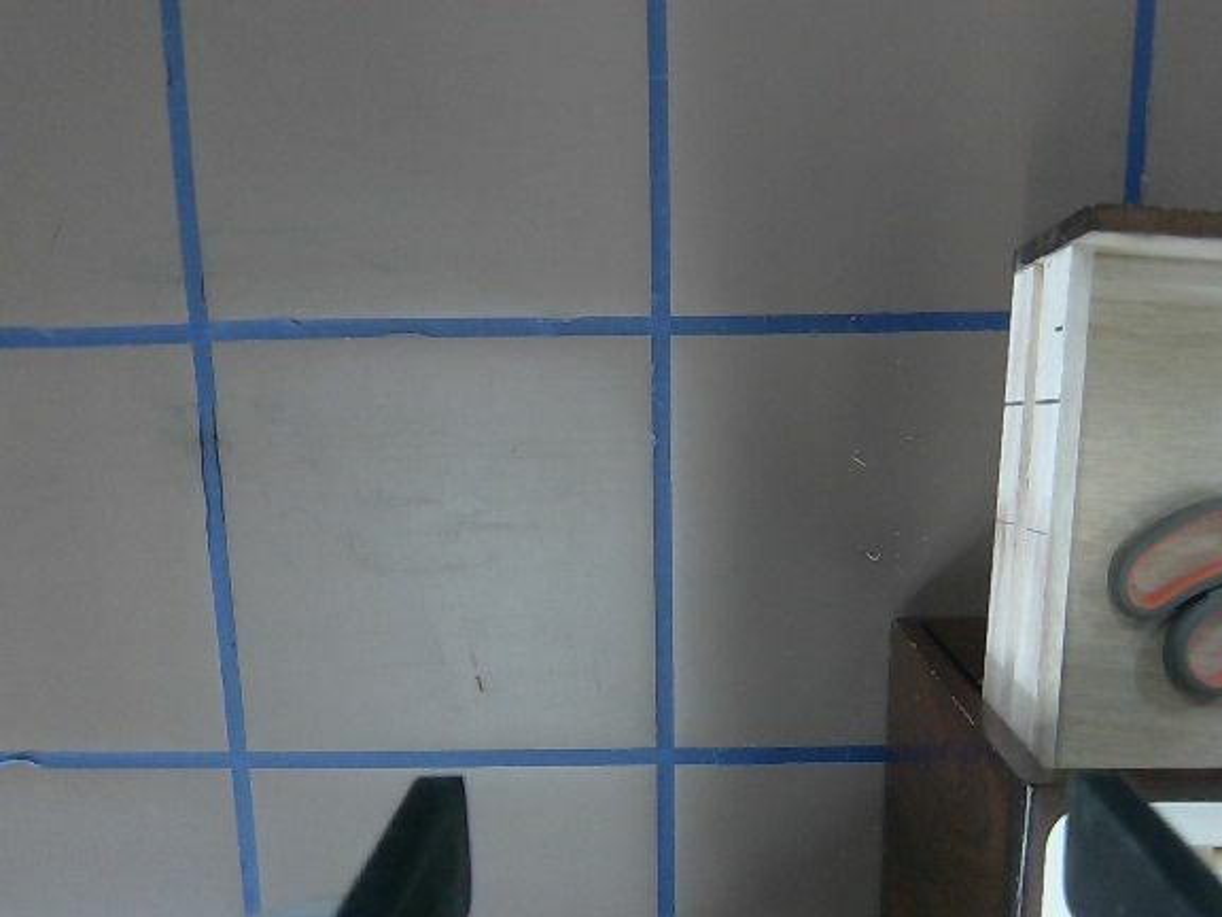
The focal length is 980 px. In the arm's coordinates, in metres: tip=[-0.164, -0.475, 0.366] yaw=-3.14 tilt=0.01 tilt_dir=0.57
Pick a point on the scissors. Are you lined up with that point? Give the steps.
Scissors: pixel (1220, 603)
Going straight down, the gripper lands at: (713, 542)
Offset right in the image ≈ 0.206 m
Offset up in the image ≈ -0.009 m
Image right, in the arm's axes = (cos(yaw), sin(yaw)) = (cos(-3.14), sin(-3.14)) = (-1.000, -0.002)
Image up, in the arm's axes = (-sin(yaw), cos(yaw)) = (0.002, -1.000)
Move = offset right · image right + offset up · image up = 0.206 · (-1.000, -0.002) + (-0.009) · (0.002, -1.000) = (-0.206, 0.009) m
Goal = tip + move = (-0.164, -0.475) + (-0.206, 0.009) = (-0.370, -0.466) m
Length of the move = √((-0.206)² + 0.009²) = 0.206 m
Lined up (within 0.02 m)? 0.206 ≥ 0.02, so no
